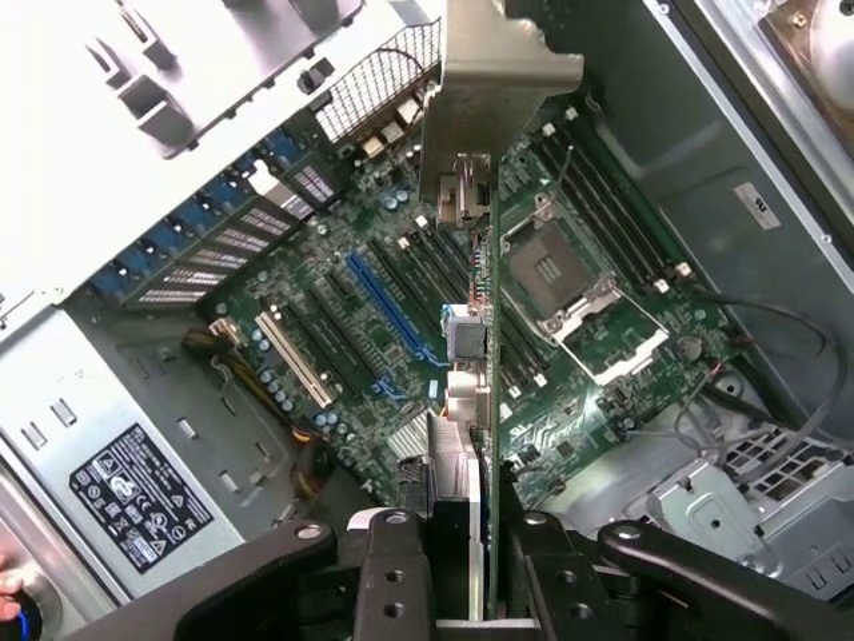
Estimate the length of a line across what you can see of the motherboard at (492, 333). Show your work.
Real size ≈ 29.0 cm
Edge pixels: (362, 164), (590, 461)
Size in the image = sqrt((590 - 362)^2 + (461 - 164)^2) = 374 px
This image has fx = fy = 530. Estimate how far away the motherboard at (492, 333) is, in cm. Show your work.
Distance = focal length * real size / size in the image = 530 * 29.0 / 374 = 41.1 cm
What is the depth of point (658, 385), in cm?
40.9
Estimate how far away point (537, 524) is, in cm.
11.0
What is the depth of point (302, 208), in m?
0.377
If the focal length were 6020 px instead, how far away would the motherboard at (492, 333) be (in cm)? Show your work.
Distance = focal length * real size / size in the image = 6020 * 29.0 / 374 = 466.8 cm
